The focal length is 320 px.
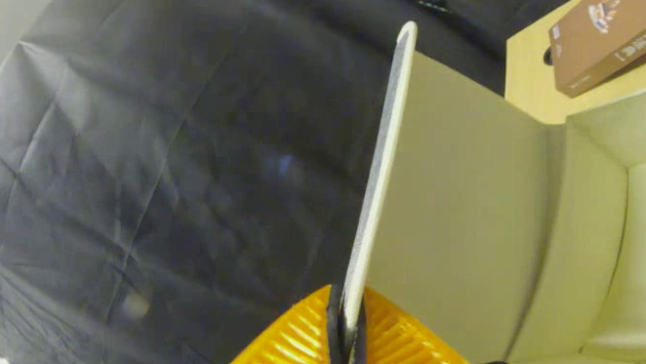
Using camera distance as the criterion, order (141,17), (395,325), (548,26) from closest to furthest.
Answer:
(395,325) < (548,26) < (141,17)

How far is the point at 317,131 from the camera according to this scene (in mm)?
690

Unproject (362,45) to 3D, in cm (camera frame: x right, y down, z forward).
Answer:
(9.3, -38.7, 72.2)

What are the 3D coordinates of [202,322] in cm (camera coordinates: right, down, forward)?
(-27.3, 36.1, 61.6)

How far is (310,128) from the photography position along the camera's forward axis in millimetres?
689

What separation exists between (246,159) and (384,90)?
0.369 meters

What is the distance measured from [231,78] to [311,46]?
0.209 metres

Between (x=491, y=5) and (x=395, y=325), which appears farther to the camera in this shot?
(x=491, y=5)

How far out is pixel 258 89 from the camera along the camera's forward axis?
67.7 centimetres

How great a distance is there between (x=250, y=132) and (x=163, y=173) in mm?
220

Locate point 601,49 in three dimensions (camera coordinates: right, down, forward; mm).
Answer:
(396, -212, 286)

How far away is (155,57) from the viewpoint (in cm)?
64.7

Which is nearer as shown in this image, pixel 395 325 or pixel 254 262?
pixel 395 325

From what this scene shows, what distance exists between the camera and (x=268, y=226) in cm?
66.0

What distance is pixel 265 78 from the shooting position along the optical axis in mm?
682

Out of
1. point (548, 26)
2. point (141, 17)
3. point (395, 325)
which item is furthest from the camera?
point (141, 17)

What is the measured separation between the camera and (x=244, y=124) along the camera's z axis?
66.9 cm

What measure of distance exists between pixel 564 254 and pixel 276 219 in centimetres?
54.5

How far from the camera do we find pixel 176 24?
657 millimetres

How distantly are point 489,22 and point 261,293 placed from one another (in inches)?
40.22

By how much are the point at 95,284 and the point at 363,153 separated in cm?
74.3

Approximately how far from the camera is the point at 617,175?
23.6 cm

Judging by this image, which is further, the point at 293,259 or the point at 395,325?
the point at 293,259
